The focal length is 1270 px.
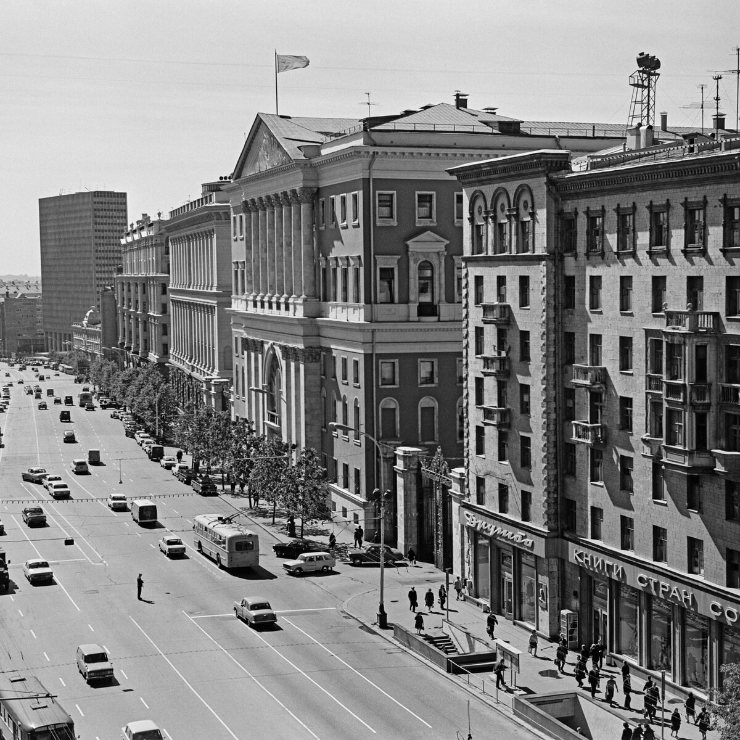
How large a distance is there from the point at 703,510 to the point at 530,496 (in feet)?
51.0

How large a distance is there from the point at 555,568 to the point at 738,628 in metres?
15.7

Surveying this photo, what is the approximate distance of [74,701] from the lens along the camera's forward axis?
58.8m

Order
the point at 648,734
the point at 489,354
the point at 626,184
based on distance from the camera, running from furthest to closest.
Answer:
the point at 489,354 → the point at 626,184 → the point at 648,734

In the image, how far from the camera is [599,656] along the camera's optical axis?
62.3 metres

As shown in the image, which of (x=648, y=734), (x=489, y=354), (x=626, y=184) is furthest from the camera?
(x=489, y=354)

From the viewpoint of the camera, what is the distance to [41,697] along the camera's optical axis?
5284cm

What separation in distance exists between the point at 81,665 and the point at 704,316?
112 ft

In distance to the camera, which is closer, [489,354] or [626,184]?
[626,184]

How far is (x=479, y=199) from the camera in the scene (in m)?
76.4

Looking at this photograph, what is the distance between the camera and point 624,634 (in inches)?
2484

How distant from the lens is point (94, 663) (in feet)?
202

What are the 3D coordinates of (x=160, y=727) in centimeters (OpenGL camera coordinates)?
(-904, -1539, -5472)

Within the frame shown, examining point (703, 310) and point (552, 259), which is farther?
point (552, 259)

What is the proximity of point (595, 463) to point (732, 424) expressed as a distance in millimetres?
11484

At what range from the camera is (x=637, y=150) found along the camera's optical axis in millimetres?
65438

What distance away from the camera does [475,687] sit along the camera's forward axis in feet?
200

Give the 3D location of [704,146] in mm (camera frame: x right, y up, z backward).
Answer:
(15153, 10125, -57562)

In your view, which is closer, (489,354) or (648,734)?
(648,734)

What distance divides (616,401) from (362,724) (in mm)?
20460

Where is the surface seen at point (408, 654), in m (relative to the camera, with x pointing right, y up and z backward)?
(2.04, -15.07, -67.31)

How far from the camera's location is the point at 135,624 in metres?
73.4

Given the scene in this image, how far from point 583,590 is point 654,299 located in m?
16.3
